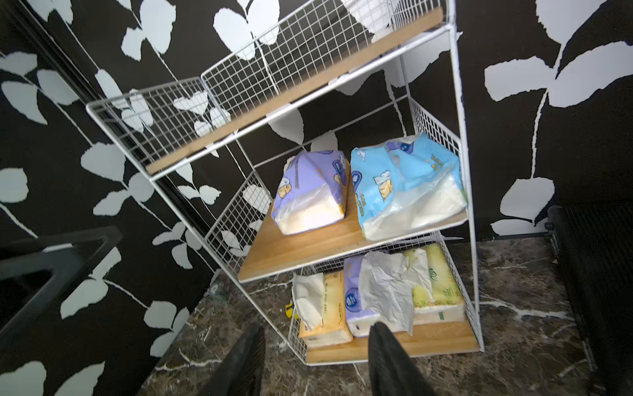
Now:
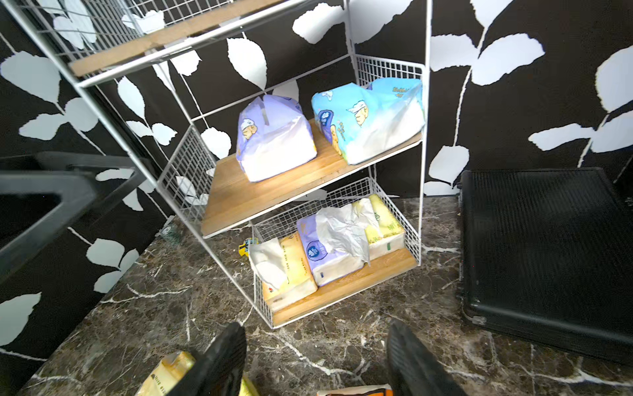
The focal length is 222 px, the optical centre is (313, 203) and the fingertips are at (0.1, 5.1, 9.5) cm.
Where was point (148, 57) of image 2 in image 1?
[207, 150]
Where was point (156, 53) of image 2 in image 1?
[213, 146]
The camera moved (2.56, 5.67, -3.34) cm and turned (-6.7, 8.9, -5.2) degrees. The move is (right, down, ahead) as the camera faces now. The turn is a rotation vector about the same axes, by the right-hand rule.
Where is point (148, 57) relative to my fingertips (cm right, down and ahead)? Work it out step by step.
In image 1: (207, 150)
Lens distortion: small, but non-square pixels can throw off triangulation
Estimated depth ≈ 19.0 cm
Right of the camera ≈ -14.2 cm
Down from the camera ≈ -11.7 cm
Offset = (right, down, depth) - fingertips = (-14.2, -11.7, 19.0) - (0.1, 5.1, 9.5) = (-14.3, -16.8, 9.5) cm
Between the fingers? no
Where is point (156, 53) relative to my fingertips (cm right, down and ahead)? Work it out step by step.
In image 1: (213, 146)
Lens distortion: small, but non-square pixels can throw off triangulation
Estimated depth ≈ 19.0 cm
Right of the camera ≈ -13.5 cm
Down from the camera ≈ -12.0 cm
Offset = (right, down, depth) - fingertips = (-13.5, -12.0, 19.0) - (0.1, 5.1, 9.5) = (-13.6, -17.1, 9.5) cm
Between the fingers? no
